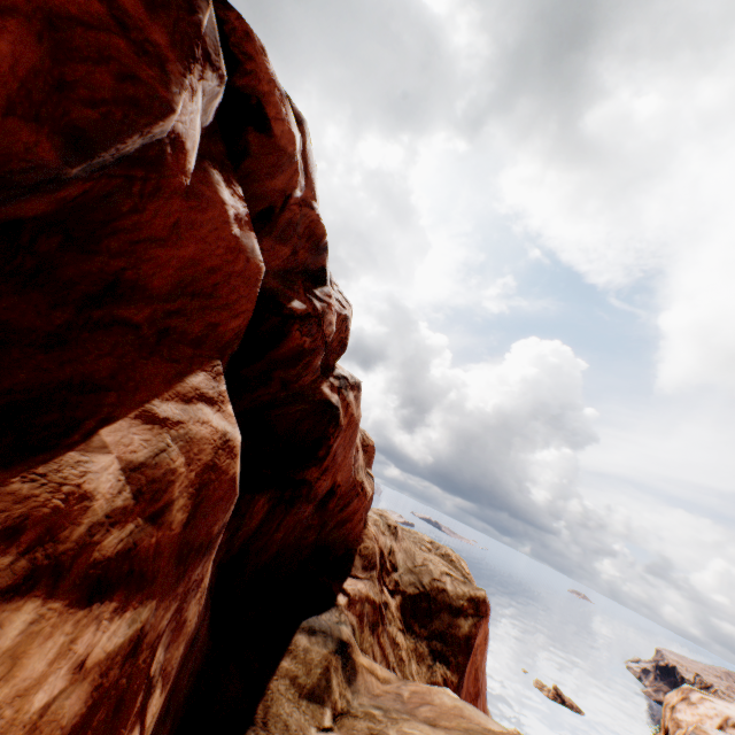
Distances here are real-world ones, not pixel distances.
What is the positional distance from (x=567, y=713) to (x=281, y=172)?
113 m

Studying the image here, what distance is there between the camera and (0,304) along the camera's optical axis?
318 centimetres

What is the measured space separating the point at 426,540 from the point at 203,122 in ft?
73.7

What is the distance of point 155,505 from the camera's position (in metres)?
3.79

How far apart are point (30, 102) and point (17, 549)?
9.37 feet

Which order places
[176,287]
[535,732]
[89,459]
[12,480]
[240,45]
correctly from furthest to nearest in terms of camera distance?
[535,732] → [240,45] → [176,287] → [89,459] → [12,480]

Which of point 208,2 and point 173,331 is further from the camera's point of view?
point 173,331

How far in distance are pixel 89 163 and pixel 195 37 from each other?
1251 millimetres

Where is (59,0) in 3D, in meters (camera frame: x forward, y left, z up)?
(2.00, 1.68, 1.99)

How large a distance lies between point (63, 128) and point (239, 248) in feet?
9.27

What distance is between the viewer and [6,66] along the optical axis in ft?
6.26

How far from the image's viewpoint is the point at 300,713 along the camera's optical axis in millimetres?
7039

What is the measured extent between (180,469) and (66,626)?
1.61m

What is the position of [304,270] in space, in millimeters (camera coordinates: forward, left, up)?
(10062, 1714, 2657)

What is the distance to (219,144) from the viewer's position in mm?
5086

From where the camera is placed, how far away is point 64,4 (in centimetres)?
202

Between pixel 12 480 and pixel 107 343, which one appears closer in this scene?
pixel 12 480

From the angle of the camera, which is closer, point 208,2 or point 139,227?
point 208,2

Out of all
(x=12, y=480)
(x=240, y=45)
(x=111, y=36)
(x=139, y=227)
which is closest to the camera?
(x=111, y=36)

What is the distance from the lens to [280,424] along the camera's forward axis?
930 cm

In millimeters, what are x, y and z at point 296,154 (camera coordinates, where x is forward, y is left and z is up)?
(6973, 1340, 4042)

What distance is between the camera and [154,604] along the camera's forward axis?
12.4ft

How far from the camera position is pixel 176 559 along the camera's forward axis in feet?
13.7
